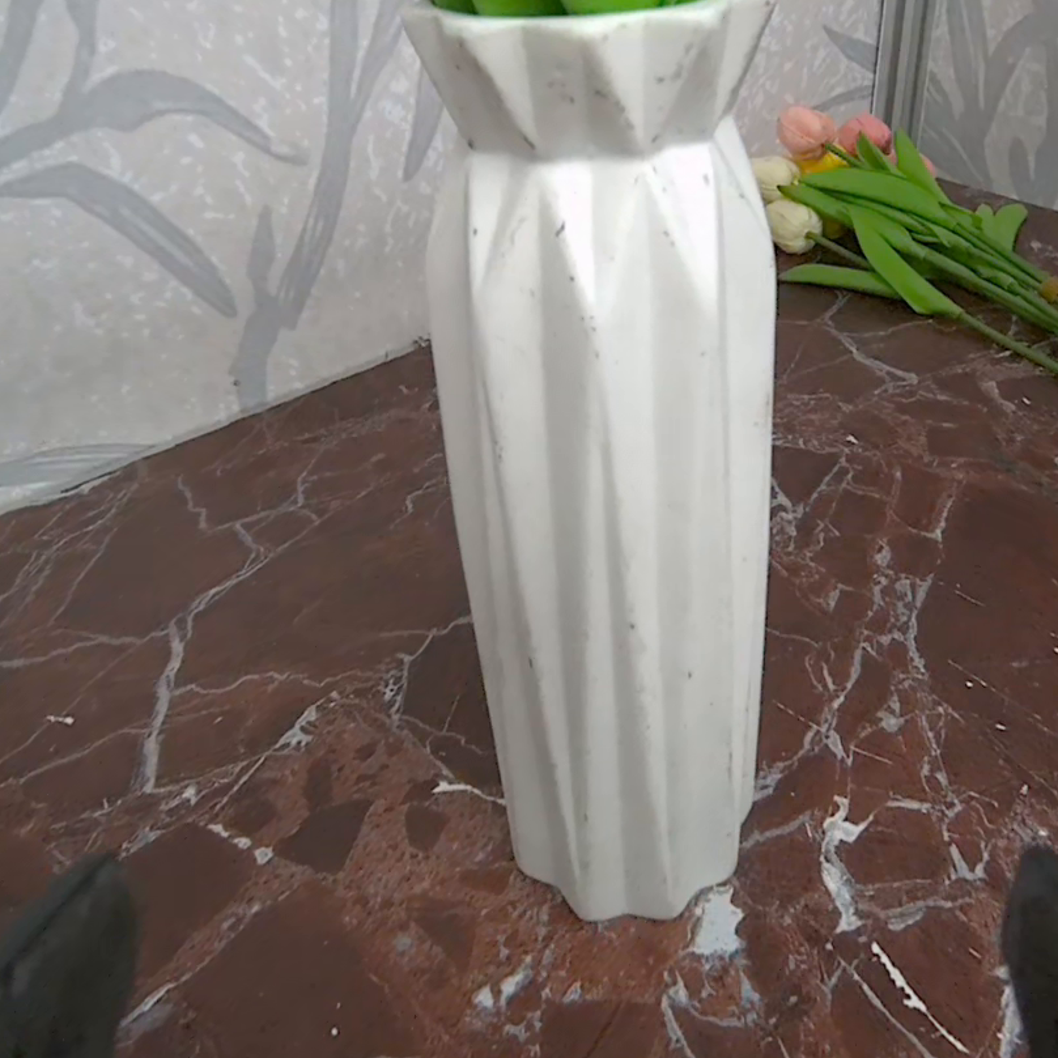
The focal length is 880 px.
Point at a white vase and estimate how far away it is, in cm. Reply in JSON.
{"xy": [602, 242], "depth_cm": 15.3}
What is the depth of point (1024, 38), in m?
0.710
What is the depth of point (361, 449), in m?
0.480
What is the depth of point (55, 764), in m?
0.328
